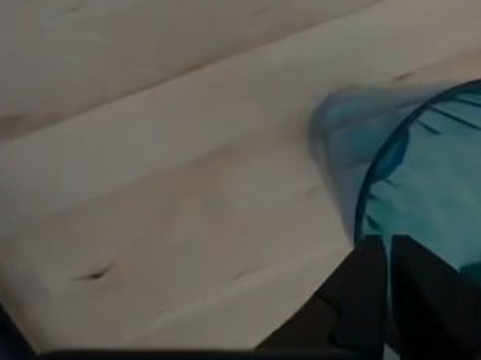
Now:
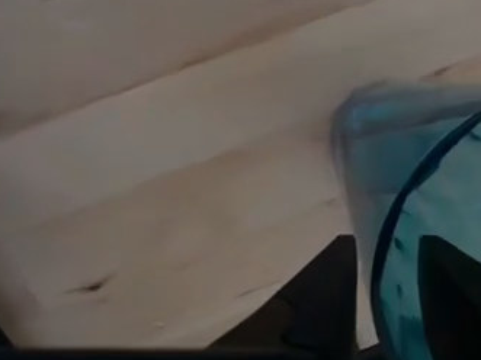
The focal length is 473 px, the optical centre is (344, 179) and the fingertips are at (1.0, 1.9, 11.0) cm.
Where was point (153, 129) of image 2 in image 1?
[152, 130]
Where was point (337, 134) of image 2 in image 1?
[317, 130]
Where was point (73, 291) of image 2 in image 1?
[77, 279]
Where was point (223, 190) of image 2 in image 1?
[216, 184]
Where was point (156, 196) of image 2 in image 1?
[155, 190]
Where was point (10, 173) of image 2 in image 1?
[21, 171]
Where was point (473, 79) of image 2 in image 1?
[427, 79]
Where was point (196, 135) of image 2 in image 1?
[191, 135]
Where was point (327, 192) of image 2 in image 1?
[309, 182]
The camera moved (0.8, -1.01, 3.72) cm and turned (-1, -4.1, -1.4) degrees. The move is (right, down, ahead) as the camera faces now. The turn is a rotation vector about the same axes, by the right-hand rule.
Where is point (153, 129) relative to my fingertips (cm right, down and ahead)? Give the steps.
Same point in image 1: (152, 130)
Lens distortion: small
Without the rotation = (152, 130) rotated by (1, 4.1, 1.4) degrees = (191, 119)
Shift in x = 191 - 153 = 38 px
Pixels from centre = 191 - 344 = -153 px
Depth = (focal length * move right - pixels from centre * move ahead) / shift = (473 * 0.8 - (-153) * 3.72) / 38 = (378.4 - (-569.16)) / 38 = 947.56 / 38 = 24.9 cm
Right of the camera = (x - centre x) * depth / focal length = (153 - 344) * 24.9 / 473 = -10.1 cm
Down from the camera = (y - centre y) * depth / focal length = (129 - 179) * 24.9 / 473 = -2.6 cm
Offset = (right, down, depth) - fingertips = (-10.1, -2.6, 24.9) - (1.0, 1.9, 11.0) = (-11.1, -4.5, 13.9) cm
Between the fingers? no
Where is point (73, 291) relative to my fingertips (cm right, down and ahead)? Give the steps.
Same point in image 1: (77, 279)
Lens distortion: small
Without the rotation = (77, 279) rotated by (1, 4.1, 1.4) degrees = (119, 261)
Shift in x = 119 - 73 = 46 px
Pixels from centre = 119 - 344 = -225 px
Depth = (focal length * move right - pixels from centre * move ahead) / shift = (473 * 0.8 - (-225) * 3.72) / 46 = (378.4 - (-837)) / 46 = 1215.4 / 46 = 26.4 cm
Right of the camera: about -15.3 cm
Down from the camera: about 6.3 cm
Offset = (right, down, depth) - fingertips = (-15.3, 6.3, 26.4) - (1.0, 1.9, 11.0) = (-16.3, 4.4, 15.4) cm
Between the fingers? no
